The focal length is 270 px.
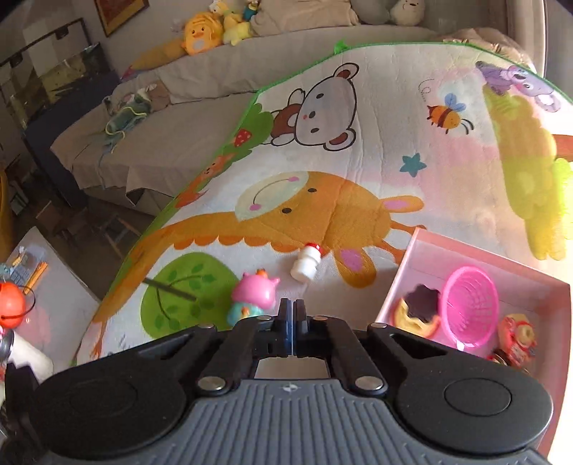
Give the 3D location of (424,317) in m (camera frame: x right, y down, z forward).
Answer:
(0.119, 0.067, 0.209)

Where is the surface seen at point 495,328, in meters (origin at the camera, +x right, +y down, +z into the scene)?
(0.206, 0.087, 0.199)

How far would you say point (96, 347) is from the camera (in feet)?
0.955

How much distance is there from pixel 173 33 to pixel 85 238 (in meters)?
1.402

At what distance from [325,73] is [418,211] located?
0.404 metres

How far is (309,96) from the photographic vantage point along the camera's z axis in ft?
1.863

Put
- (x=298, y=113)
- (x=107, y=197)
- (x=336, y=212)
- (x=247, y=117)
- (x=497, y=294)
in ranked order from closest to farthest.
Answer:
(x=497, y=294) → (x=336, y=212) → (x=298, y=113) → (x=247, y=117) → (x=107, y=197)

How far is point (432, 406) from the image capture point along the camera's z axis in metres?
0.043

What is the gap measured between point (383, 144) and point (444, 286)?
313 millimetres

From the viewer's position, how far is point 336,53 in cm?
50.9

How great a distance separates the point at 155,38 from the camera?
1.270 meters

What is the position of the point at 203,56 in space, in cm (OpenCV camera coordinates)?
(-45.2, -96.9, 109.3)

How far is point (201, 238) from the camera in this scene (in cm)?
39.1

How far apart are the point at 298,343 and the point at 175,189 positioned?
935 millimetres

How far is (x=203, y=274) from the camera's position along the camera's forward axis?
344mm

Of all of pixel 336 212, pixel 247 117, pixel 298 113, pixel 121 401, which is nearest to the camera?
pixel 121 401

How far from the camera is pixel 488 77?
28.9 cm

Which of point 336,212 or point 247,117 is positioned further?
point 247,117

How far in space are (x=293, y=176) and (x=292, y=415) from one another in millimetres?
451

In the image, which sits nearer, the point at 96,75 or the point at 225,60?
the point at 225,60

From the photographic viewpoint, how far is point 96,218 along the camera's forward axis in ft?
4.065

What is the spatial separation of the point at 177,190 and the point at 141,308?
67.1 centimetres

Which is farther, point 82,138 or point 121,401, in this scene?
point 82,138
